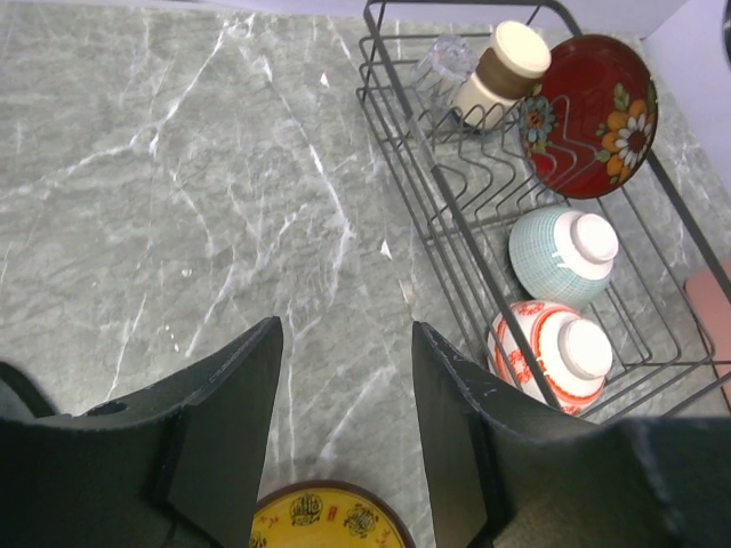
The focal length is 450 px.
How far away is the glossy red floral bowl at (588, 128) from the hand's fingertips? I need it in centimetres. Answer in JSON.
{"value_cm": 41.4}

